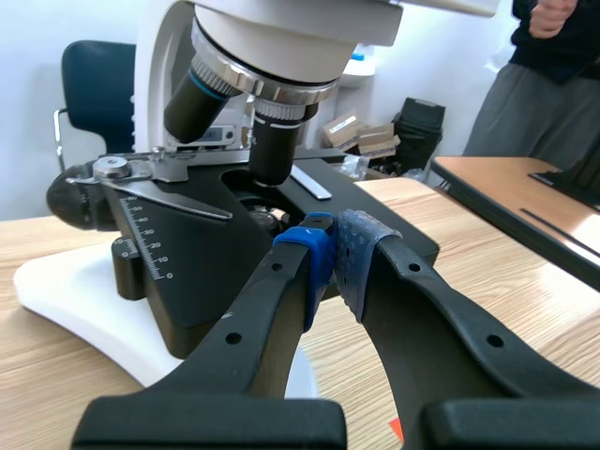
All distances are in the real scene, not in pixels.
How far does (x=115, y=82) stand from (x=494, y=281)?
3.344 feet

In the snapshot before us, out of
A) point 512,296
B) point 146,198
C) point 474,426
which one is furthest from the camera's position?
point 512,296

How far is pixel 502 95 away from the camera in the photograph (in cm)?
107.6

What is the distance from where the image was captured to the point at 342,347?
350 mm

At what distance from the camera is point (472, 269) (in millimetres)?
508

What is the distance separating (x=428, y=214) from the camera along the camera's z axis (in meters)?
0.624

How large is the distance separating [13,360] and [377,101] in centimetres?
217.8

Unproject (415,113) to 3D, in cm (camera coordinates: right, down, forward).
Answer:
(63.3, -66.4, 206.8)

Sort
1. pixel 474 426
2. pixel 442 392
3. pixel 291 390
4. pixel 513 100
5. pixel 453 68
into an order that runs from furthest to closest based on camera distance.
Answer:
pixel 453 68, pixel 513 100, pixel 291 390, pixel 442 392, pixel 474 426

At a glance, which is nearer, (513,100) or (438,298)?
(438,298)

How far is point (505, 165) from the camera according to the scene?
0.943 meters

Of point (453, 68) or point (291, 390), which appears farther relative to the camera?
point (453, 68)

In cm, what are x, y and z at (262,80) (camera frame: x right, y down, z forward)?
(-1.6, -5.9, 14.3)

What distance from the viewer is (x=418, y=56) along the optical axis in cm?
200.0

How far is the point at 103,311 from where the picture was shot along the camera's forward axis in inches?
10.72

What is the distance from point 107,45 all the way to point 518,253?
3.537 feet

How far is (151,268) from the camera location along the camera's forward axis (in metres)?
0.136

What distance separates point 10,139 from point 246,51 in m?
1.118

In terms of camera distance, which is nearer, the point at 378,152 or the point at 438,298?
the point at 438,298

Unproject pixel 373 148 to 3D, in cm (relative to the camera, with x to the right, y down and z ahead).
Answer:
(38.1, -45.1, 199.8)

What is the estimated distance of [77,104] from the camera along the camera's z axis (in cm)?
95.3

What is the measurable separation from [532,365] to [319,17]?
0.386ft

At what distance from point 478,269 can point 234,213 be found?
0.437 meters
